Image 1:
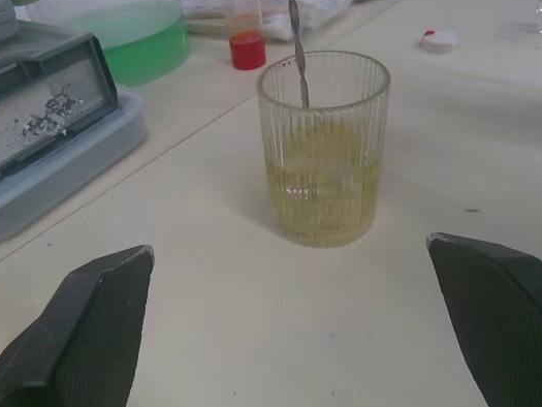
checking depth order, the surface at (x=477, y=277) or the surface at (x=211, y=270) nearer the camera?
It's the surface at (x=477, y=277).
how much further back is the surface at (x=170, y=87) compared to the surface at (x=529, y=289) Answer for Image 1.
371mm.
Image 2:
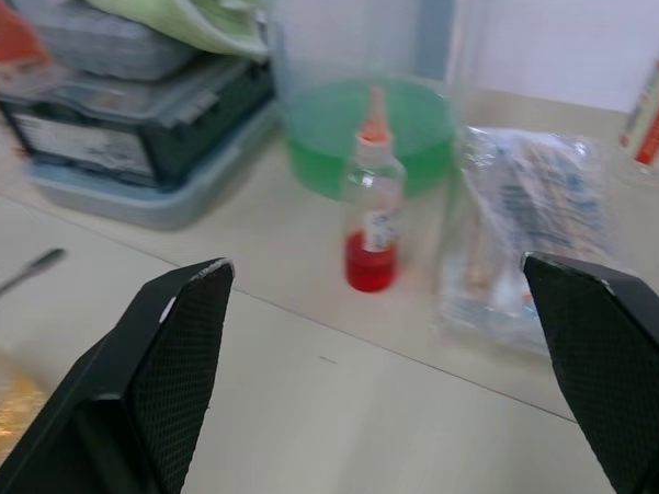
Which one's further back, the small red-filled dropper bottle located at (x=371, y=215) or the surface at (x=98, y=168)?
I think the surface at (x=98, y=168).
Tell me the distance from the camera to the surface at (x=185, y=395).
Approximately 73mm.
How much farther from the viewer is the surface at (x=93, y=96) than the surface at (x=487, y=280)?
Approximately 82mm.
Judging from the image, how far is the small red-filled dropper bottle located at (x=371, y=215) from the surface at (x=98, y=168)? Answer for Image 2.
Estimated: 248mm.
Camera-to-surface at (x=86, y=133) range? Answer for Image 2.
It's 339mm away.
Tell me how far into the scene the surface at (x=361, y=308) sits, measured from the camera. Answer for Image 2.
I'd say 298mm.
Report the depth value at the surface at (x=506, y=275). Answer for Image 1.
It's about 72mm away.
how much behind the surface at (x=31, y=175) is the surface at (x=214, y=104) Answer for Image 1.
It's 123mm deeper.
